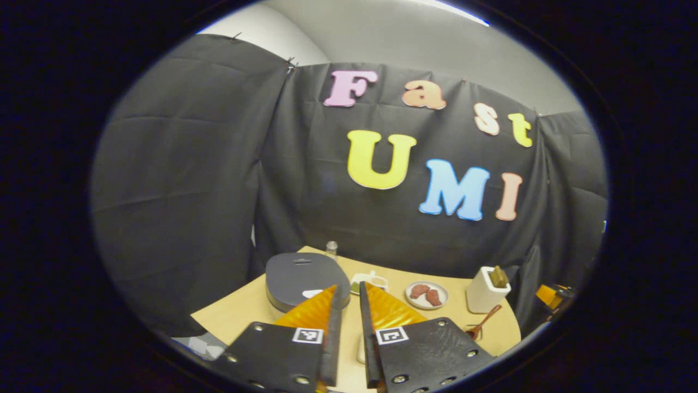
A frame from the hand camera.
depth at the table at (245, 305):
428 millimetres.
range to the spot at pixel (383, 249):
932 millimetres.
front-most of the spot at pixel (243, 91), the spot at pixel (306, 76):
The spot at pixel (243, 91).
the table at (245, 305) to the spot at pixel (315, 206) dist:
705 millimetres.
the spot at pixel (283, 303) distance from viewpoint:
336 millimetres.
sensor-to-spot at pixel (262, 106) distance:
841 millimetres.
